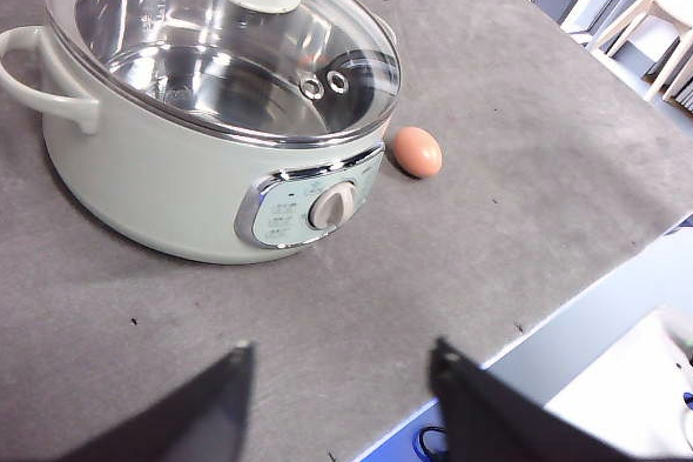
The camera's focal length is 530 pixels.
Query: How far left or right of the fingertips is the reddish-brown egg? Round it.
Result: right: 7 centimetres
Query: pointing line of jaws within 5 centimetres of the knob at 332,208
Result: yes
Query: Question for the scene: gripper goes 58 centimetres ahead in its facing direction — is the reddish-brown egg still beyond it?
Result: no
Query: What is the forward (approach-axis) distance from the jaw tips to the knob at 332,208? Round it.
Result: 23 centimetres
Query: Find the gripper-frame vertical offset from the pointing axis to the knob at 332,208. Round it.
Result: down: 3 centimetres
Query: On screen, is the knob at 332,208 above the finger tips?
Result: yes
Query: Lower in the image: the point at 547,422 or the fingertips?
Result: the point at 547,422
